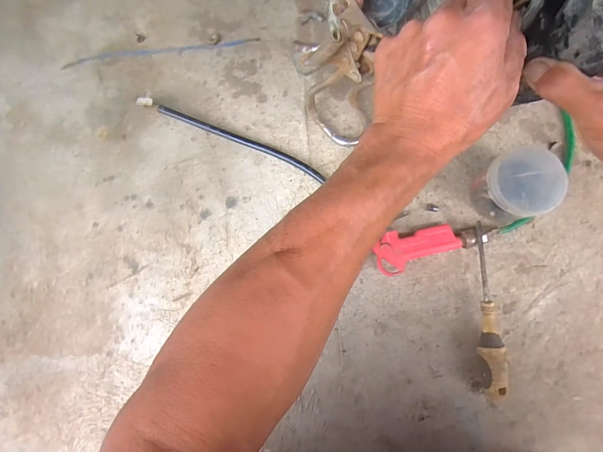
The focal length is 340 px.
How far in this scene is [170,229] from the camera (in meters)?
0.466

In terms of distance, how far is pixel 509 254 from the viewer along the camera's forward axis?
0.445m

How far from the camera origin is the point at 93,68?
0.513 metres

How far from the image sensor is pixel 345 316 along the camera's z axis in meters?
0.450

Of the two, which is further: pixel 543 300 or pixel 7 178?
pixel 7 178

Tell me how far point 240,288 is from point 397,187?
11.3cm

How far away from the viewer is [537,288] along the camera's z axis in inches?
17.29

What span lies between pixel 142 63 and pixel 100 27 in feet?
0.308

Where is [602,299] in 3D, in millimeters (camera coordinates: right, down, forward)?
(392, 96, 436)

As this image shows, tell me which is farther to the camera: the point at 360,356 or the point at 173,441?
the point at 360,356

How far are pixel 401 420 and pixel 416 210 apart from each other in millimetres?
278

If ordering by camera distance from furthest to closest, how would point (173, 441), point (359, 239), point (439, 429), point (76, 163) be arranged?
point (76, 163)
point (439, 429)
point (359, 239)
point (173, 441)

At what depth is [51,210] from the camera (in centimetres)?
47.2

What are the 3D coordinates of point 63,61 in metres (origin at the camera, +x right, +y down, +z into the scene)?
(-0.366, -0.253, 0.515)

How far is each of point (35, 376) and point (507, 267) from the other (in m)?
0.664

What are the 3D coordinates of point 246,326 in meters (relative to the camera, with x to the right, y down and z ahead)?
(-0.029, 0.053, 0.176)

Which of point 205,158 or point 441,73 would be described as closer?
point 441,73

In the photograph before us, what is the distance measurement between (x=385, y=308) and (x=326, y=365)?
4.32 inches

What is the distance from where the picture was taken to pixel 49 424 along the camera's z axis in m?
0.474

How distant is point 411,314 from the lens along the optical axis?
441 millimetres

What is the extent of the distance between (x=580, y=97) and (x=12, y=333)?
0.681 meters

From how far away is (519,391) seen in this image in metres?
0.431

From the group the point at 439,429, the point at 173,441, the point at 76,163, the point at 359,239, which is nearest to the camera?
the point at 173,441
